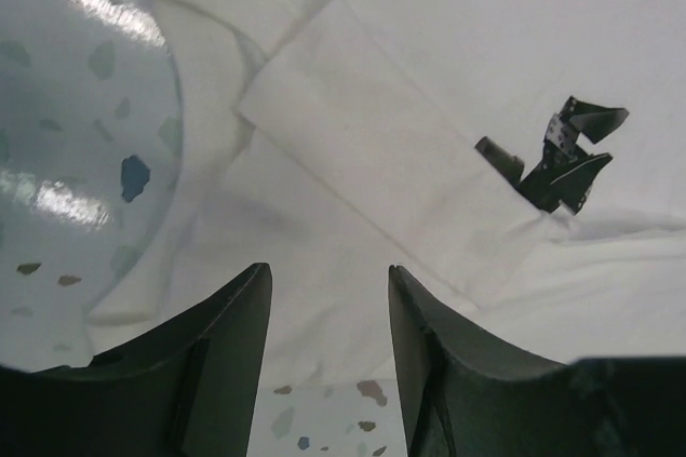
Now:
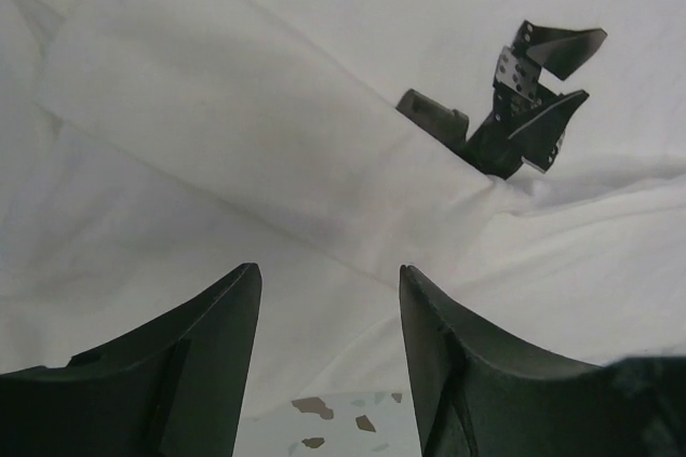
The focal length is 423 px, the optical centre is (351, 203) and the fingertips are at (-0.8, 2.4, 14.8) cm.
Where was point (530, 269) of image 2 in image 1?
[562, 292]
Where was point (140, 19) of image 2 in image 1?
[319, 63]
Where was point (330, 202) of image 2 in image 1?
[421, 216]
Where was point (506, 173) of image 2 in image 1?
[548, 210]
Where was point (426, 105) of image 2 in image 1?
[494, 150]
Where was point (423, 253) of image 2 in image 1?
[483, 265]
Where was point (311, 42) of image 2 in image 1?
[425, 94]
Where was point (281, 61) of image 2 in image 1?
[404, 104]
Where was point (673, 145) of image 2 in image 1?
[673, 206]
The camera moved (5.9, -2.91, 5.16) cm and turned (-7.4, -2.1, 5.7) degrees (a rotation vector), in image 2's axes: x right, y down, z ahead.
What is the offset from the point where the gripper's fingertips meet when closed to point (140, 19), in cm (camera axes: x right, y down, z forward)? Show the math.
Same point in image 1: (319, 63)
Lens distortion: small
Without the rotation = (319, 63) rotated by (7.4, 2.1, -5.7) degrees = (316, 3)
Disparity in x = 316 - 140 = 176 px
Pixels from centre = 316 - 351 = -35 px
Depth = (focal length * move right - pixels from centre * move ahead) / disparity = (423 * 5.9 - (-35) * 5.16) / 176 = (2495.7 - (-180.6)) / 176 = 2676.3 / 176 = 15.2 cm
Right of the camera = (x - centre x) * depth / focal length = (140 - 351) * 15.2 / 423 = -7.6 cm
Down from the camera = (y - centre y) * depth / focal length = (19 - 203) * 15.2 / 423 = -6.6 cm
From the fingertips = (right, down, depth) - fingertips = (-7.6, -6.6, 15.2) - (-0.8, 2.4, 14.8) = (-6.8, -9.0, 0.4) cm
Between the fingers? no
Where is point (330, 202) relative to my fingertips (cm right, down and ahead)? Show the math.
Same point in image 1: (421, 216)
Lens distortion: small
Without the rotation = (421, 216) rotated by (7.4, 2.1, -5.7) degrees = (436, 153)
Disparity in x = 436 - 330 = 106 px
Pixels from centre = 436 - 351 = 85 px
Depth = (focal length * move right - pixels from centre * move ahead) / disparity = (423 * 5.9 - 85 * 5.16) / 106 = (2495.7 - 438.6) / 106 = 2057.1 / 106 = 19.4 cm
Right of the camera = (x - centre x) * depth / focal length = (330 - 351) * 19.4 / 423 = -1.0 cm
Down from the camera = (y - centre y) * depth / focal length = (202 - 203) * 19.4 / 423 = 0.0 cm
From the fingertips = (right, down, depth) - fingertips = (-1.0, 0.0, 19.4) - (-0.8, 2.4, 14.8) = (-0.2, -2.4, 4.6) cm
Between the fingers? no
